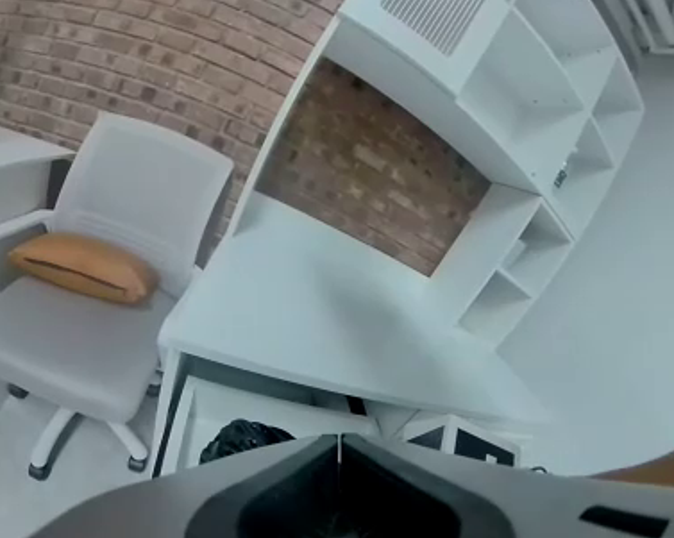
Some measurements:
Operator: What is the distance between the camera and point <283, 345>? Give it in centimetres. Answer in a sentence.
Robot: Relative to the camera, point <283, 345> sits at a depth of 33.1 centimetres.
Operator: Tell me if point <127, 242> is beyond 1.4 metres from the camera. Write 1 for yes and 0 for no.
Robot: 0
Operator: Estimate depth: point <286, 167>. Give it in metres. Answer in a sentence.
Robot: From where the picture was taken, point <286, 167> is about 0.805 metres away.
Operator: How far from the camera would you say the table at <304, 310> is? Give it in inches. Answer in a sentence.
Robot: The table at <304, 310> appears at a camera distance of 17.2 inches.
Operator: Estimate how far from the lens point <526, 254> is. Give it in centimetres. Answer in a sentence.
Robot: In camera coordinates, point <526, 254> has a depth of 90.2 centimetres.
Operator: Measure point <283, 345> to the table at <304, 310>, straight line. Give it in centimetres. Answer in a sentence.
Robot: Point <283, 345> and the table at <304, 310> are 11.2 centimetres apart.
